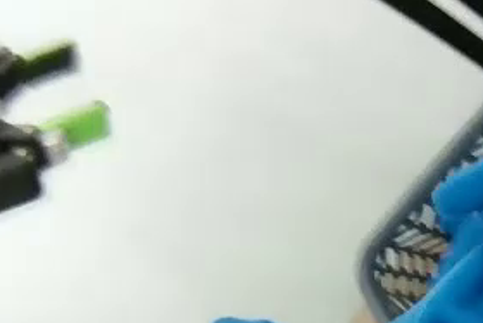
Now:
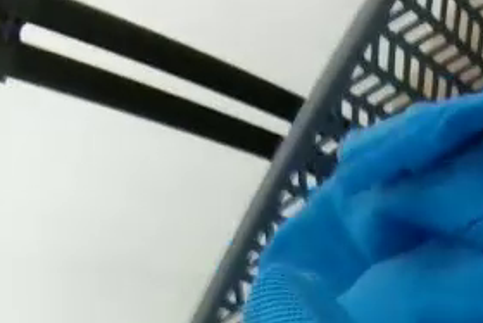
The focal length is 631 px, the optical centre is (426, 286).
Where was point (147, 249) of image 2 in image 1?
[298, 112]
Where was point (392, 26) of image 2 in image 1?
out of view
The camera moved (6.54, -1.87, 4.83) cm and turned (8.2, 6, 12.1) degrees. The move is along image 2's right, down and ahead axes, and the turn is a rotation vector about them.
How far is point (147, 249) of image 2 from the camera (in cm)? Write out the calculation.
In image 1: (298, 112)
Lens distortion: too large to triangulate
Depth ≈ 70.8 cm
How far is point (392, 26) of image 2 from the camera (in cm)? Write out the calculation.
In image 1: out of view, so can't triangulate
Depth ≈ 28.7 cm
